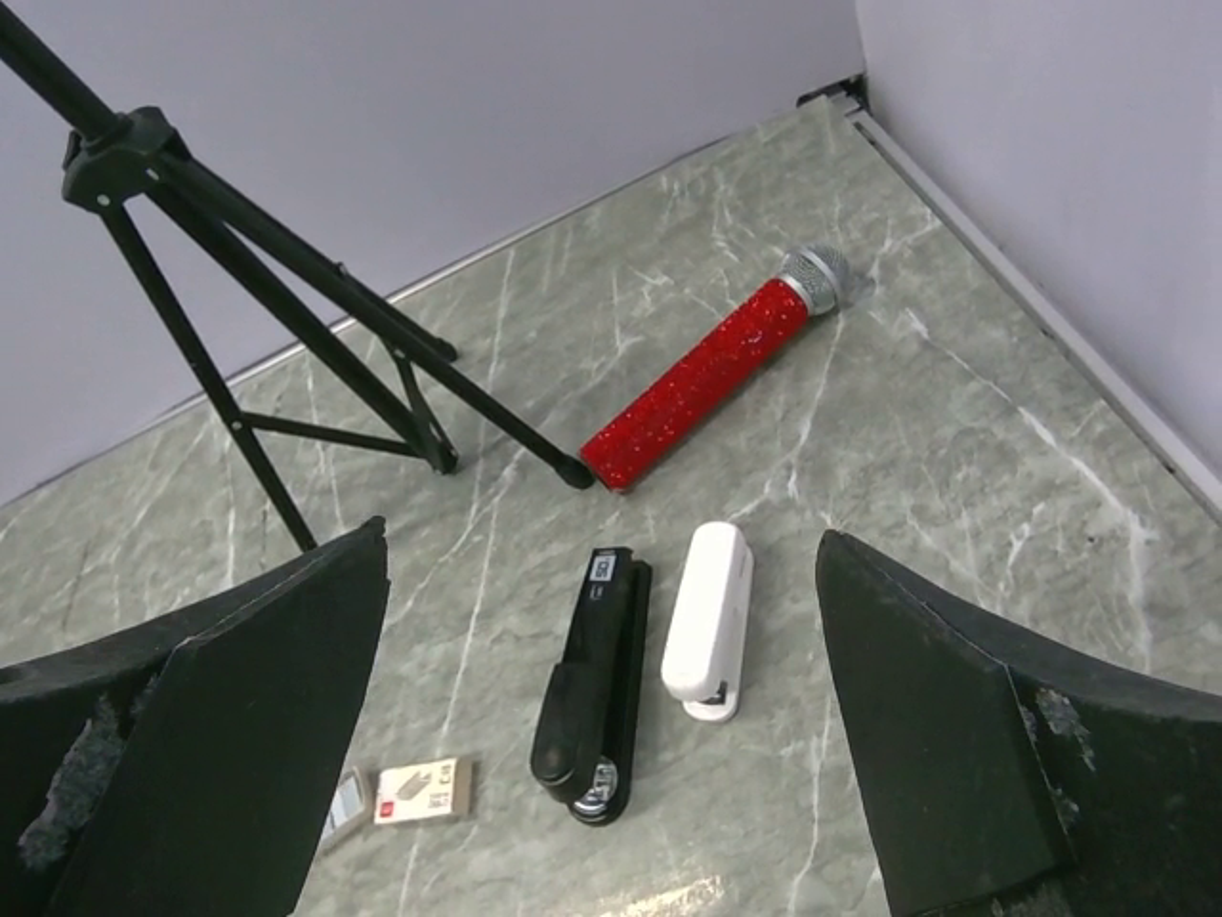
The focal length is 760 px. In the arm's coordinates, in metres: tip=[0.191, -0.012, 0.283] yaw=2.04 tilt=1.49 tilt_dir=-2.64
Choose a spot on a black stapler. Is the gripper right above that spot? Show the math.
Black stapler: at (587, 717)
Spot straight below the gripper: (840, 804)
Offset right in the picture: about -0.115 m
Offset up in the picture: about 0.041 m
Picture right, in the arm's axes = (cos(yaw), sin(yaw)) = (cos(2.04), sin(2.04)) = (-0.452, 0.892)
Picture up, in the arm's axes = (-sin(yaw), cos(yaw)) = (-0.892, -0.452)
Move = offset right * picture right + offset up * picture up = -0.115 * (-0.452, 0.892) + 0.041 * (-0.892, -0.452) = (0.015, -0.121) m
New position = tip + move = (0.191, -0.012) + (0.015, -0.121) = (0.206, -0.133) m
Distance to move = sqrt(0.015^2 + (-0.121)^2) = 0.122 m
Lined up (within 0.02 m)? 0.122 >= 0.02, so no
